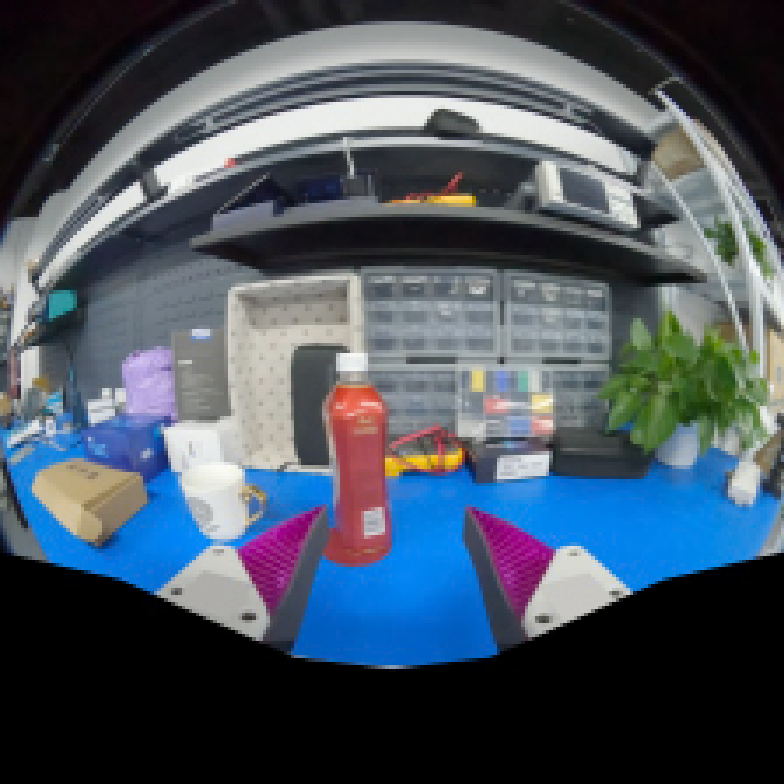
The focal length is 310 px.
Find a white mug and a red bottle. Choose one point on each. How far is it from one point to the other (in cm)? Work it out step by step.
White mug: at (222, 502), depth: about 29.4 cm
Red bottle: at (358, 477), depth: about 29.8 cm
Difference in the image plane: about 16.7 cm
Depth difference = 29.8 - 29.4 = 0.4 cm
Distance = sqrt(difference in the image plane^2 + depth difference^2) = sqrt(16.7^2 + 0.4^2) = 16.7 cm
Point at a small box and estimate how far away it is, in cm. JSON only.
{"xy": [516, 460], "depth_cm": 47.9}
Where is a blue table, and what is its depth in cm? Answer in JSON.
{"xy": [596, 526], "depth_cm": 31.1}
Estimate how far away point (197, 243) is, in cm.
43.8
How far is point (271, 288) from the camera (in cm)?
49.8
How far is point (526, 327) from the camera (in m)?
0.57
